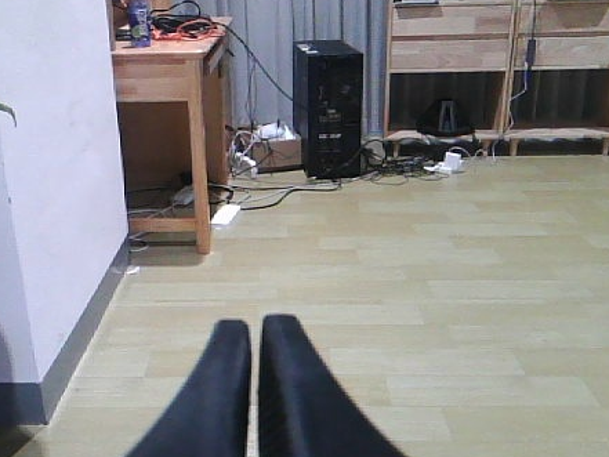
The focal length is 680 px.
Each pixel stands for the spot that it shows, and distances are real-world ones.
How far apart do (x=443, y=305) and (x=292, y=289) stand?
0.432m

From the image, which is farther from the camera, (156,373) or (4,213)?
(156,373)

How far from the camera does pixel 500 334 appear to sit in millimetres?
1805

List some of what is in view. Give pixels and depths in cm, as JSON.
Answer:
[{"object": "brown wooden desk", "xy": [167, 72], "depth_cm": 226.4}, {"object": "black computer tower", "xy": [329, 107], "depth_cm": 317.5}]

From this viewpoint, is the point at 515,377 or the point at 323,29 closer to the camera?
the point at 515,377

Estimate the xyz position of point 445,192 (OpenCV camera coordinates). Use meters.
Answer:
(0.626, -0.162, 3.104)

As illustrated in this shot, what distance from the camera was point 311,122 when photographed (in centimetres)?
319.0

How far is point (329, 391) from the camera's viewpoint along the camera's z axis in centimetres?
9.1

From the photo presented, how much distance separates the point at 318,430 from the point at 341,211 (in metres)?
2.566

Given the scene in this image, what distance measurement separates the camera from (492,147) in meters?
3.643

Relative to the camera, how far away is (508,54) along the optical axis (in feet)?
11.208

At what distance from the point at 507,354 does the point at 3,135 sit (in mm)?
1257

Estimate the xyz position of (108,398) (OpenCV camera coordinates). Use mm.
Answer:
(-434, 376, 1513)

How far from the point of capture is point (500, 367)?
1.663 metres

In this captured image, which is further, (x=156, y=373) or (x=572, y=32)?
(x=572, y=32)

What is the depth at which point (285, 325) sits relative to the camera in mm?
112

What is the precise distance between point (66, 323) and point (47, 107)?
51.7 cm

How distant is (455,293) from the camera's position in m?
2.007
